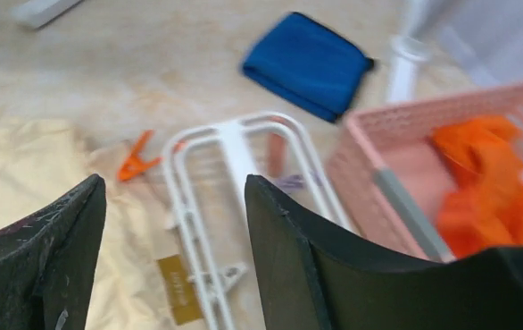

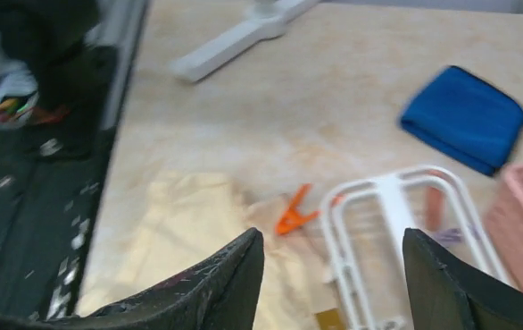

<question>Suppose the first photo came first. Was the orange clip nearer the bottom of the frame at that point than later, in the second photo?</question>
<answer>No</answer>
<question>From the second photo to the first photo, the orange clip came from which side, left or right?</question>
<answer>Right</answer>
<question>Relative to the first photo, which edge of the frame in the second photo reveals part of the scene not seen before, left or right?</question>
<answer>Left</answer>
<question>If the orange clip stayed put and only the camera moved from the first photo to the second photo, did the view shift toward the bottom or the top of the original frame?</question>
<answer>The top</answer>
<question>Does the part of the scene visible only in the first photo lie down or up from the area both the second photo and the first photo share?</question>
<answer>Down</answer>
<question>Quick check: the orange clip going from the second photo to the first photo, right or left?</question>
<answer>Left</answer>
